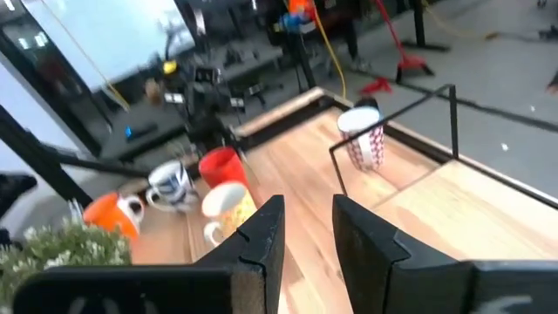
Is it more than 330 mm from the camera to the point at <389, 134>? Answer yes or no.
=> Yes.
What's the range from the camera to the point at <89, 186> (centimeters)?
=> I'd estimate 74 cm.
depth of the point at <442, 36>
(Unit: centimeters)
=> Somewhere near 303 cm.
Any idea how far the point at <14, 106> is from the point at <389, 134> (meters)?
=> I'd say 2.76 m.
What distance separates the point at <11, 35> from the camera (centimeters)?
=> Its depth is about 207 cm.
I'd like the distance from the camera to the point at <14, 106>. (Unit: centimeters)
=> It's 214 cm away.
